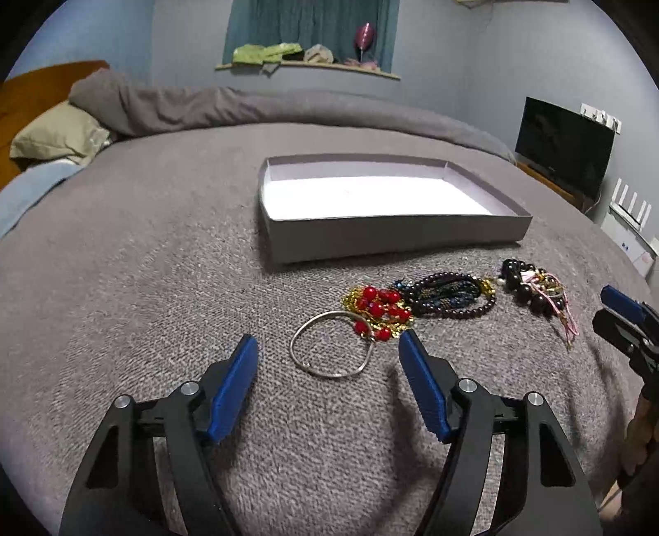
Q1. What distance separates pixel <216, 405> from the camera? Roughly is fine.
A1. 7 cm

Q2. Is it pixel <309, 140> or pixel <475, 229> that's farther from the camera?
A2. pixel <309, 140>

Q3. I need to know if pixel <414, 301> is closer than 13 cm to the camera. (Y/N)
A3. N

